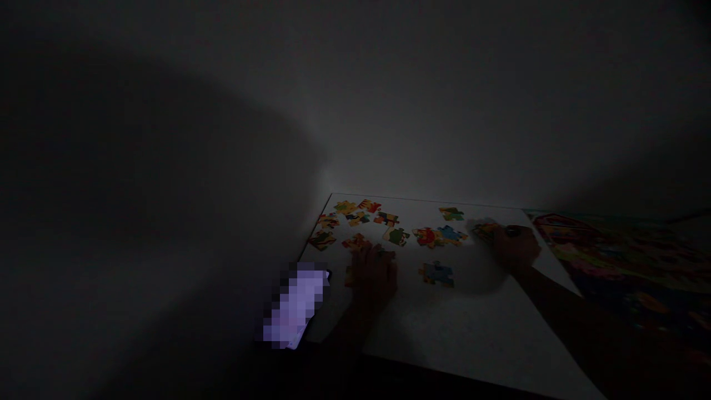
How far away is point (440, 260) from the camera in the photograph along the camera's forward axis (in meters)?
0.395

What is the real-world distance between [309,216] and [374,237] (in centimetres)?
18.6

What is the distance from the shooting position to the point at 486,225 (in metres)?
0.450

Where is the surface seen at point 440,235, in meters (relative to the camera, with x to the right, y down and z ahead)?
(0.226, 0.119, 0.445)

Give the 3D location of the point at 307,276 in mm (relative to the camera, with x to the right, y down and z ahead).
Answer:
(-108, 238, 411)

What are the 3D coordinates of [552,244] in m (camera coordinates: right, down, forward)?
(0.494, 0.143, 0.426)

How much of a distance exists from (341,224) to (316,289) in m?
0.211

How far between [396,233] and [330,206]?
0.743 feet

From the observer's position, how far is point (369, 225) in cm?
47.6

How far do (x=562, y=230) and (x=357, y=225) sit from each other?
542 millimetres

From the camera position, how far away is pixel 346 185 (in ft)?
1.657

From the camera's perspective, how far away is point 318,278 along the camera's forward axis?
40.2 cm

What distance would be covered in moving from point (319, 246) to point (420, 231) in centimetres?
26.7

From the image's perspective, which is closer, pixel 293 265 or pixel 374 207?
pixel 293 265

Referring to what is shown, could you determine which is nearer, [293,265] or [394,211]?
[293,265]

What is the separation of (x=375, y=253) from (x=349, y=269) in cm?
7.8

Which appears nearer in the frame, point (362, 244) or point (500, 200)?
point (362, 244)

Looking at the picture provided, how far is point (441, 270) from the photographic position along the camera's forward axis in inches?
14.94

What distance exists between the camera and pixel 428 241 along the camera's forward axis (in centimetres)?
43.3

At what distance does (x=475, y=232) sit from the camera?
0.442 m

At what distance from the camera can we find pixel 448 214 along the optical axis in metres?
0.502
